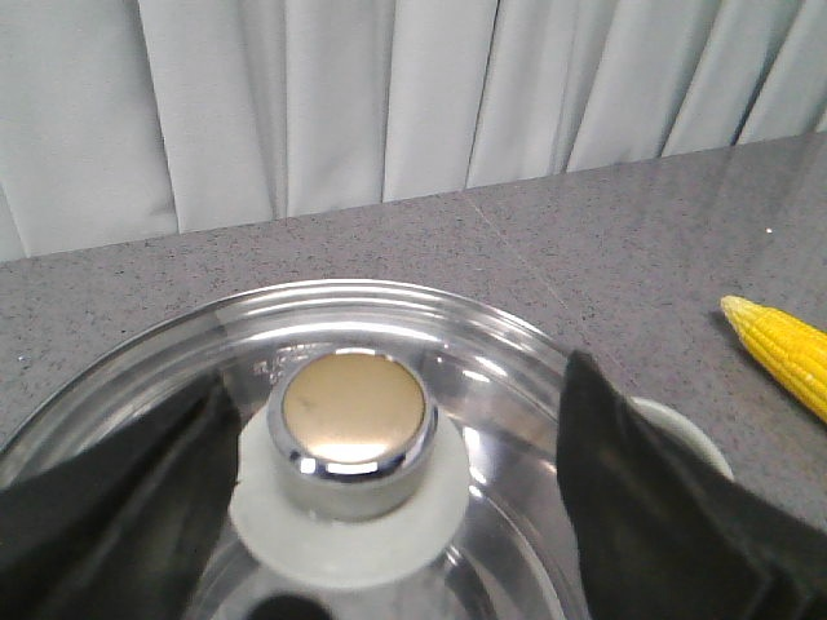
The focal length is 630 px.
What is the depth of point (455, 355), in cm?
28.1
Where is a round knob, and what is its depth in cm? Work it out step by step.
Position in the image: (352, 419)
Edges: (338, 352), (374, 516)
Span in pixels = sqrt((374 - 338)^2 + (516 - 352)^2) = 168 px
True span ≈ 4.5 cm
Distance = focal length * true span / span in pixels = 630 * 4.5 / 168 = 16.9 cm
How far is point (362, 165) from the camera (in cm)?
59.2
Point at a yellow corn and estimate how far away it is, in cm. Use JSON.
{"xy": [788, 345], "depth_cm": 44.8}
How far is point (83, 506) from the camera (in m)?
0.070
